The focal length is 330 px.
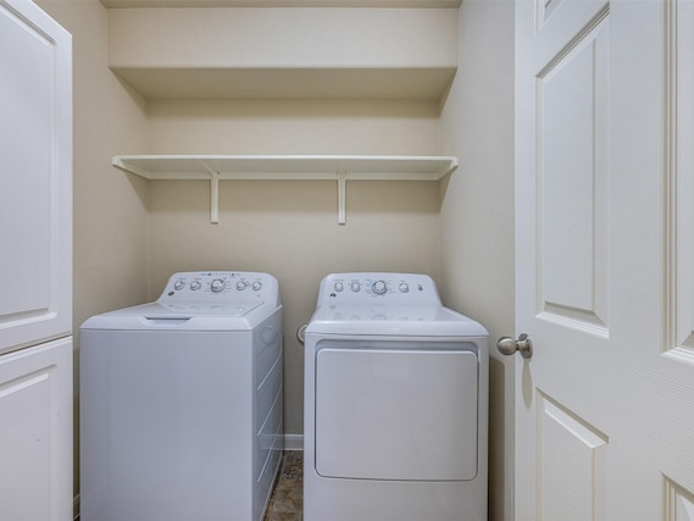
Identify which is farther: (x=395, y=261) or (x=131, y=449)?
(x=395, y=261)

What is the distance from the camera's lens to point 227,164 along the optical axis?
6.10 feet

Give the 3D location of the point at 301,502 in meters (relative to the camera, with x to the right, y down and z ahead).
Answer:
(-0.22, 1.16, 1.58)

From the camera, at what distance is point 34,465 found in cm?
88

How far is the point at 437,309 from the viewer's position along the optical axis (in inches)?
64.3

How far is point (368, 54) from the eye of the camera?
5.60ft

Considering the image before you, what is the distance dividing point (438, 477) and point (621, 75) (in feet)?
4.27

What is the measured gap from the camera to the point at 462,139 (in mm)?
1616

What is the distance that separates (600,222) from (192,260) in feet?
6.71

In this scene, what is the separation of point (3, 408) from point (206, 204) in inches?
56.8

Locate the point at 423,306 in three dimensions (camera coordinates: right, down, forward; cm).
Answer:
(40, 24, 171)

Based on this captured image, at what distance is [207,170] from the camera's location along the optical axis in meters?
1.97

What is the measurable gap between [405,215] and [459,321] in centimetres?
96

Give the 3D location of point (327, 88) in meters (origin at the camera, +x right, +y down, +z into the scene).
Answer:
(-0.11, -1.00, 1.91)

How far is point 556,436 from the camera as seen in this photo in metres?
0.73

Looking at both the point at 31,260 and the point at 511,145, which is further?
the point at 511,145

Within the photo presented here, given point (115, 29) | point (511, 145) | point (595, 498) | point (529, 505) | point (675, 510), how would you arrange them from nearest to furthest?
point (675, 510), point (595, 498), point (529, 505), point (511, 145), point (115, 29)

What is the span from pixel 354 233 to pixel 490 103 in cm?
102

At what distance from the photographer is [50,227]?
0.92m

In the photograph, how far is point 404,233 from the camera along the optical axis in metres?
2.06

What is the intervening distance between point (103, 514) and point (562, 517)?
5.20ft

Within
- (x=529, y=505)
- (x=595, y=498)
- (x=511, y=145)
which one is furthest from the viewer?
(x=511, y=145)

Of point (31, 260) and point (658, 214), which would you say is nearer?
point (658, 214)
